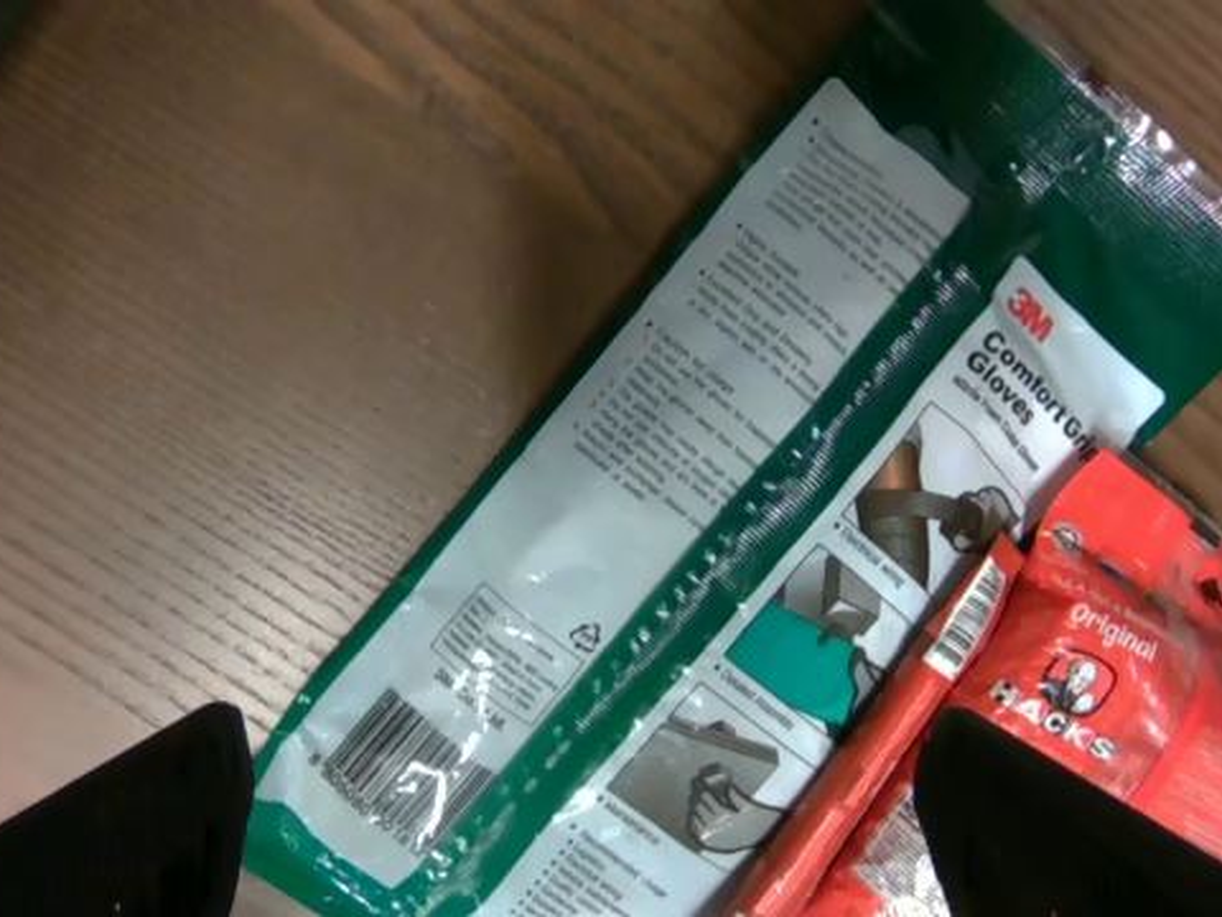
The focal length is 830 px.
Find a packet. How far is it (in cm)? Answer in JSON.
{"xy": [966, 284], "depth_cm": 21.5}
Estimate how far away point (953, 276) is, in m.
0.215
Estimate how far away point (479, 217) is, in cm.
21.8
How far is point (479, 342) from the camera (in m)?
0.221
